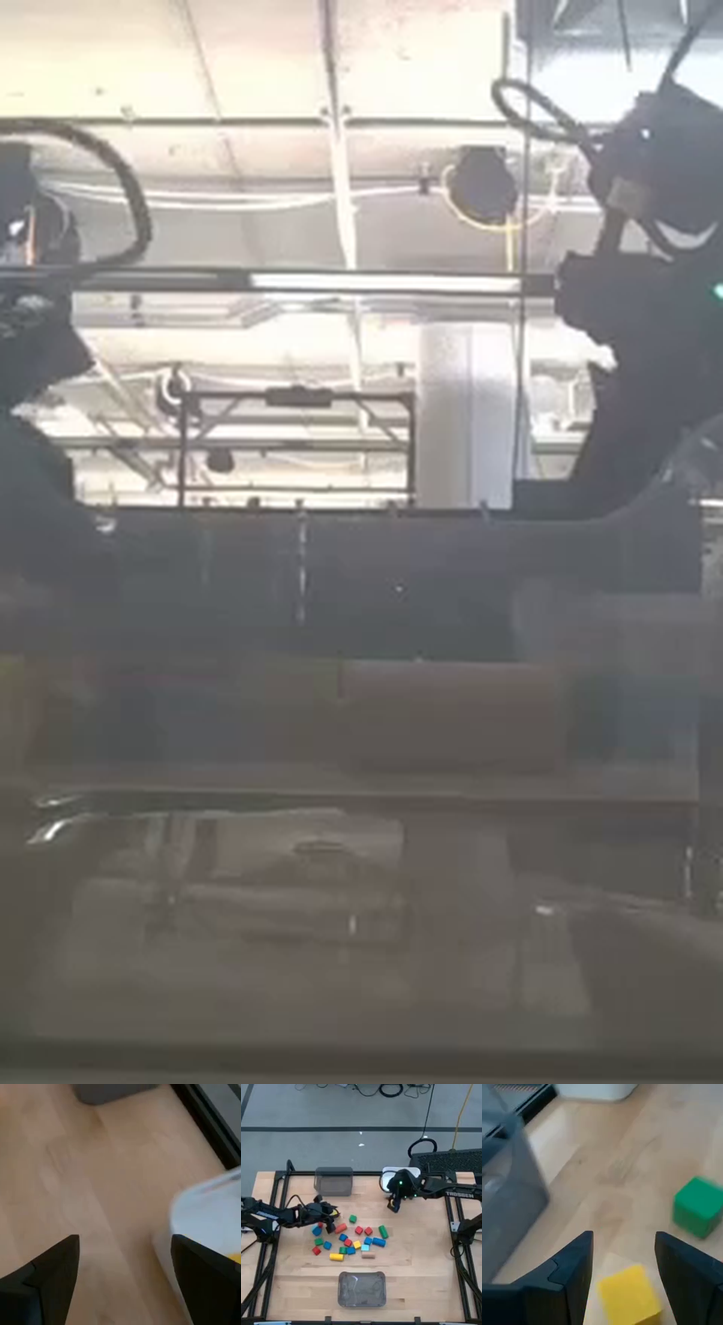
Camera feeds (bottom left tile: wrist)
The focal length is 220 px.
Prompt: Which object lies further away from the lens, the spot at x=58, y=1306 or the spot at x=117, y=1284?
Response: the spot at x=117, y=1284

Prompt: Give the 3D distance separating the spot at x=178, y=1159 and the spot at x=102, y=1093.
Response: 12.1 centimeters

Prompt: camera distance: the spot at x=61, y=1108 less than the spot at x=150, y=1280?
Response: no

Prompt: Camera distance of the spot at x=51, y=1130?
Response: 25.7 centimeters

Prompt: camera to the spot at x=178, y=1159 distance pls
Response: 26.7 centimeters

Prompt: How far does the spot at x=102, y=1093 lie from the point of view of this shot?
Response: 26.2 centimeters

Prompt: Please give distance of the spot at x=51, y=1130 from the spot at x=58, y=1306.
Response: 23.2 centimeters

